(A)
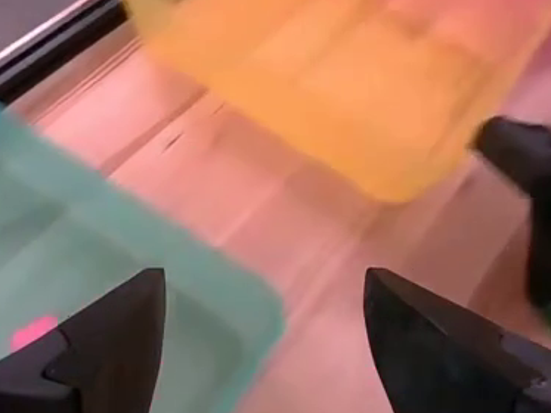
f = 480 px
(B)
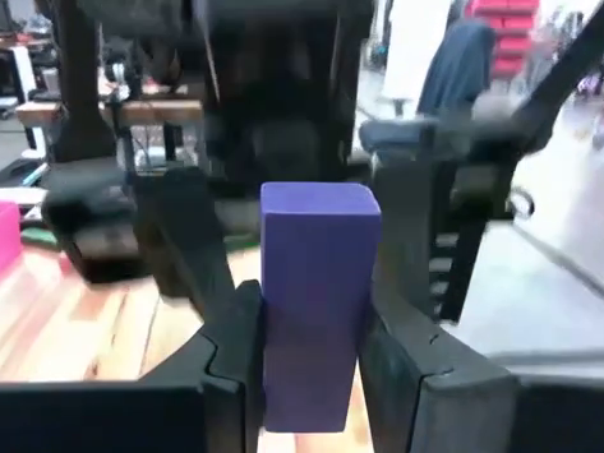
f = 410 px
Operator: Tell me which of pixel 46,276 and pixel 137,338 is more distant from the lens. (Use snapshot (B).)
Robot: pixel 46,276
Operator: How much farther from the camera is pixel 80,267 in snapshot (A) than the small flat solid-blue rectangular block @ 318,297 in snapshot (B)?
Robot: 18.5 centimetres
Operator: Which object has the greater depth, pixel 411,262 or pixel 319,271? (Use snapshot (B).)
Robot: pixel 411,262
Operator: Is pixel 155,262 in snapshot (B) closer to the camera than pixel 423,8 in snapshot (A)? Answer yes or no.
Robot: yes
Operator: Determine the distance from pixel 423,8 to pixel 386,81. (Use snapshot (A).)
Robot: 7.8 centimetres
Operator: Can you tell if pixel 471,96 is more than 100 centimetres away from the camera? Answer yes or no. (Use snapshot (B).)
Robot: yes
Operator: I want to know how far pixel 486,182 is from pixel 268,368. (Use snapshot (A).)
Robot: 19.8 centimetres
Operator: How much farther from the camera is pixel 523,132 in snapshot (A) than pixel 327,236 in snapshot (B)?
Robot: 17.7 centimetres
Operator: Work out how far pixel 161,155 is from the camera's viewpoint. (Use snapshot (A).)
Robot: 32.4 centimetres
